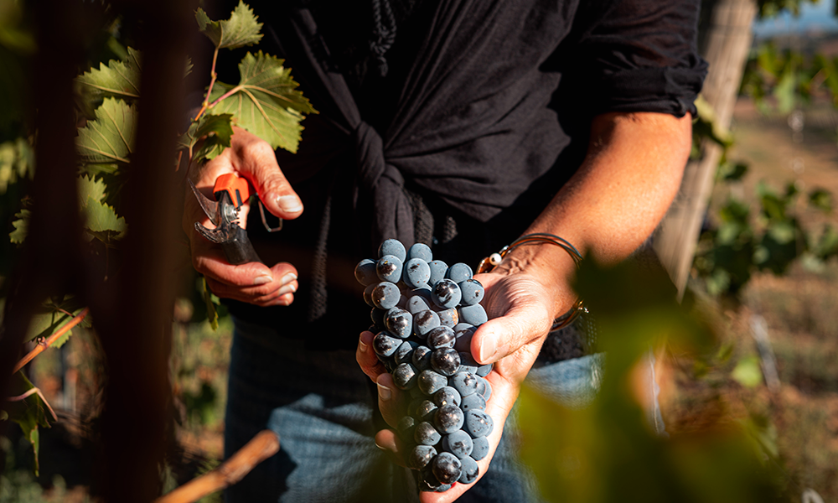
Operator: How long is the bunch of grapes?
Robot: Around 150 millimeters long.
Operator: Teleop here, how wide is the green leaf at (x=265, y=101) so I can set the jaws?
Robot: I'd put it at 74 millimeters.
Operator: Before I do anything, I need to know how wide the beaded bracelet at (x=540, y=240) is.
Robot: The beaded bracelet at (x=540, y=240): about 62 millimeters.
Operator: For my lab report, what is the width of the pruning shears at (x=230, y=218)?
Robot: 50 millimeters
